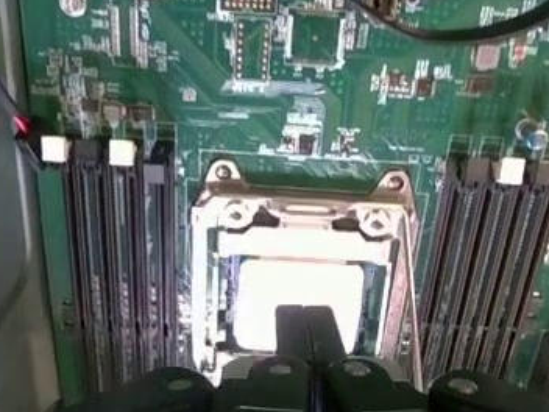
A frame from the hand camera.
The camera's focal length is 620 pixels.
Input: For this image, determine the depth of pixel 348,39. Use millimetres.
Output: 181 mm.
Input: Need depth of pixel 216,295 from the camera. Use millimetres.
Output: 222 mm.
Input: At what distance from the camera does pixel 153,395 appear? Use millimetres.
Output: 101 mm.
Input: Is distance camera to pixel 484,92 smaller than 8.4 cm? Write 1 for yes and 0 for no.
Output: 0
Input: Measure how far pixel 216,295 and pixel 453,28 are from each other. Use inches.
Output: 4.7 in.
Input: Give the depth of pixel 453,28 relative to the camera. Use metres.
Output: 0.178 m.
